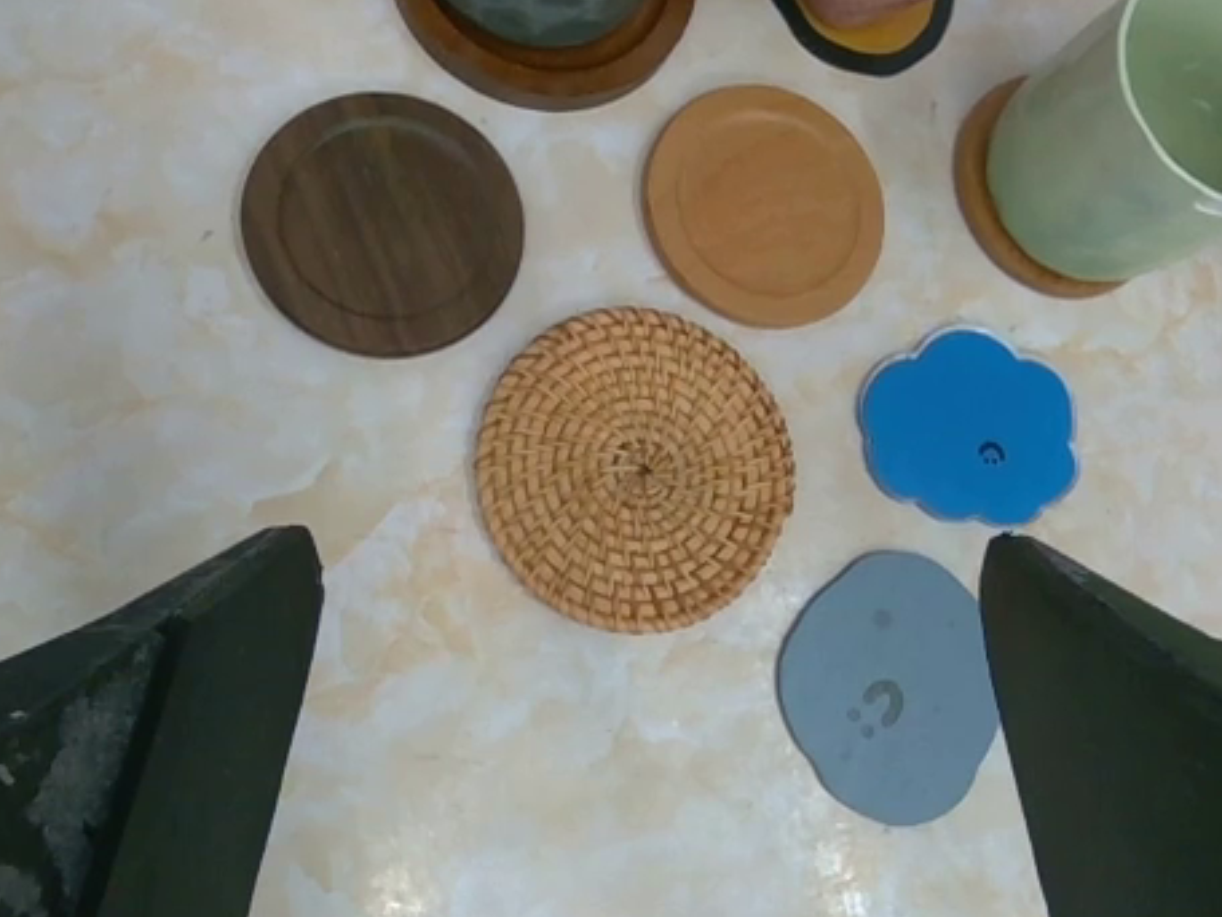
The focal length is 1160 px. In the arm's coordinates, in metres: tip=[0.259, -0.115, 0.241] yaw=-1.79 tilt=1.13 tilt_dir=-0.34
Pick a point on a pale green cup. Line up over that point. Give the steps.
Pale green cup: pixel (1193, 119)
Going straight down, the gripper lands at: (458, 648)
Gap right in the image ≈ 0.252 m
Gap up in the image ≈ 0.188 m
Image right, in the arm's axes = (cos(yaw), sin(yaw)) = (cos(-1.79), sin(-1.79)) = (-0.217, -0.976)
Image up, in the arm's axes = (-sin(yaw), cos(yaw)) = (0.976, -0.217)
Move = gap right * image right + gap up * image up = 0.252 * (-0.217, -0.976) + 0.188 * (0.976, -0.217) = (0.129, -0.287) m
Goal = tip + move = (0.259, -0.115) + (0.129, -0.287) = (0.388, -0.402) m
Distance to move = sqrt(0.129^2 + (-0.287)^2) = 0.315 m
Lined up before moving (within 0.02 m)? 0.315 >= 0.02, so no
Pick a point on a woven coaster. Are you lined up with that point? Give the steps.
Woven coaster: pixel (633, 462)
Going straight down, the gripper lands at: (458, 648)
Gap right in the image ≈ 0.054 m
Gap up in the image ≈ 0.060 m
Image right, in the arm's axes = (cos(yaw), sin(yaw)) = (cos(-1.79), sin(-1.79)) = (-0.217, -0.976)
Image up, in the arm's axes = (-sin(yaw), cos(yaw)) = (0.976, -0.217)
Move = gap right * image right + gap up * image up = 0.054 * (-0.217, -0.976) + 0.060 * (0.976, -0.217) = (0.047, -0.066) m
Goal = tip + move = (0.259, -0.115) + (0.047, -0.066) = (0.306, -0.181) m
Distance to move = sqrt(0.047^2 + (-0.066)^2) = 0.081 m
Lined up (within 0.02 m)? 0.081 >= 0.02, so no
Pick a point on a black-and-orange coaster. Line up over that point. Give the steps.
Black-and-orange coaster: pixel (877, 46)
Going straight down, the gripper lands at: (458, 648)
Gap right in the image ≈ 0.149 m
Gap up in the image ≈ 0.227 m
Image right, in the arm's axes = (cos(yaw), sin(yaw)) = (cos(-1.79), sin(-1.79)) = (-0.217, -0.976)
Image up, in the arm's axes = (-sin(yaw), cos(yaw)) = (0.976, -0.217)
Move = gap right * image right + gap up * image up = 0.149 * (-0.217, -0.976) + 0.227 * (0.976, -0.217) = (0.189, -0.195) m
Goal = tip + move = (0.259, -0.115) + (0.189, -0.195) = (0.448, -0.310) m
Distance to move = sqrt(0.189^2 + (-0.195)^2) = 0.272 m
Lined up before moving (within 0.02 m)? 0.272 >= 0.02, so no
